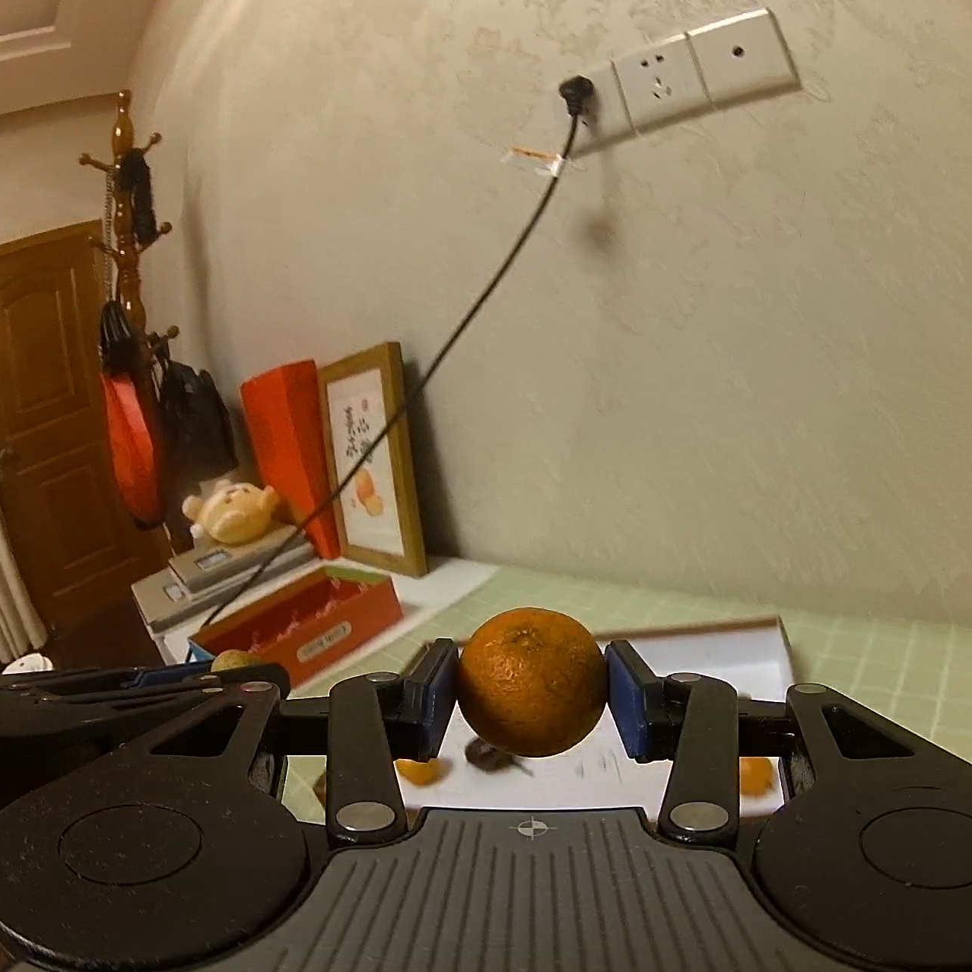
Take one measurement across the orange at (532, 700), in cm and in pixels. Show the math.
Physical size ~ 3.5 cm
Endpoints: (532, 608), (532, 757)
Apparent size = 757 - 608 = 149 px
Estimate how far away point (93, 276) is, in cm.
206.9
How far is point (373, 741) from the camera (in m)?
0.075
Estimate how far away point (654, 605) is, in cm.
58.4
